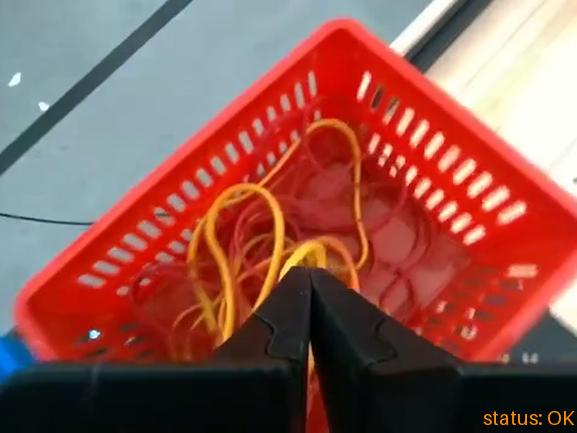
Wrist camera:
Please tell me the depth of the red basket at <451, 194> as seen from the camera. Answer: About 155 millimeters.
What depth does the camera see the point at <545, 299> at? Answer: About 113 millimeters.
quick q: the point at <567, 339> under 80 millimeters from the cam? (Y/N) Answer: N.
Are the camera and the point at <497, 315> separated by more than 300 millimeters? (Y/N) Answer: N.
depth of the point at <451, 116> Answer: About 130 millimeters.
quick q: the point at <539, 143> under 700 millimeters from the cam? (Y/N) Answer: Y.
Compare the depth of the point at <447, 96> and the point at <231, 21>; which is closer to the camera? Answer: The point at <447, 96>.
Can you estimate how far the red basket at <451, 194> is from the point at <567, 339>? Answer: About 78 millimeters.
